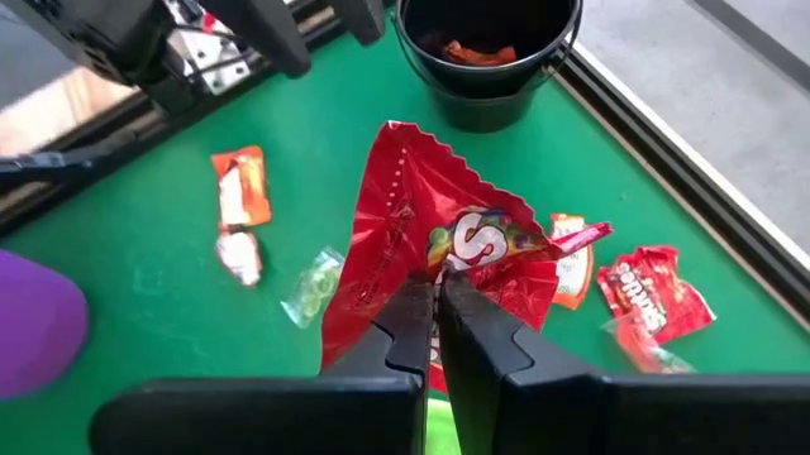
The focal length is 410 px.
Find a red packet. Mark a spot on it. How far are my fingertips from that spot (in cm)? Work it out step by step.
Where the fingertips would meet: pixel (442, 295), depth ≈ 10.9 cm
Red packet: pixel (642, 286), depth ≈ 33.8 cm
Forward = object depth - fingertip depth = 33.8 - 10.9 = 22.9 cm
Right of the fingertips ≈ 18.8 cm
Down from the fingertips ≈ 3.2 cm
Total distance = √(forward² + right² + down²) = √(22.9² + 18.8² + 3.2²) = 29.8 cm
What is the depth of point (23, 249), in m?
0.46
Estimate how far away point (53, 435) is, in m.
0.38
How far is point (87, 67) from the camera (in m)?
0.40
